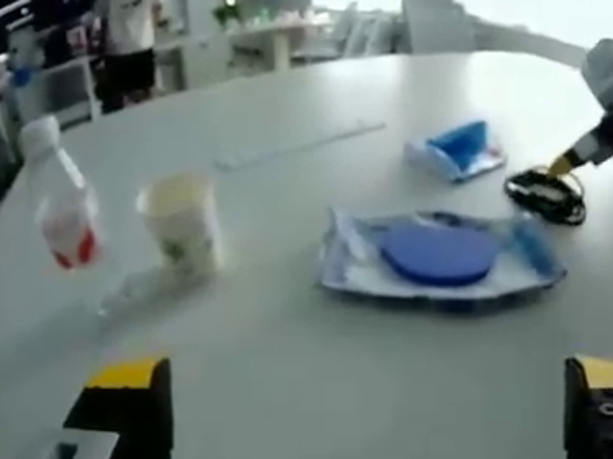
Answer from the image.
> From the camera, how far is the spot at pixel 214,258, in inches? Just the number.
11.9
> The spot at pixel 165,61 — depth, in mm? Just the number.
2737
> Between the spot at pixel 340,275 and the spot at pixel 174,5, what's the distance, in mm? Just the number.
6300
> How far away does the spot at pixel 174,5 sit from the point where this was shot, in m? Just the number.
4.713
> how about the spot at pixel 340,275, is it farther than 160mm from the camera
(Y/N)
Y
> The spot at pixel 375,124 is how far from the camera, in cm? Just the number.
57.6
